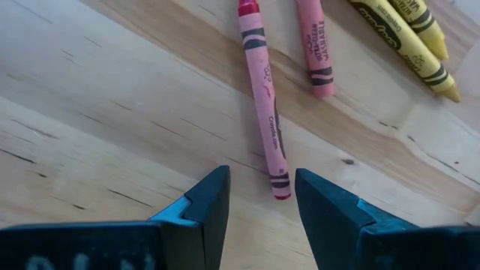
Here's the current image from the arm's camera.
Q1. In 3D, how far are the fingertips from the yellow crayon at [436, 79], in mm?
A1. 87

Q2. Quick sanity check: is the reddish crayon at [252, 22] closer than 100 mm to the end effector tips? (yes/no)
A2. yes

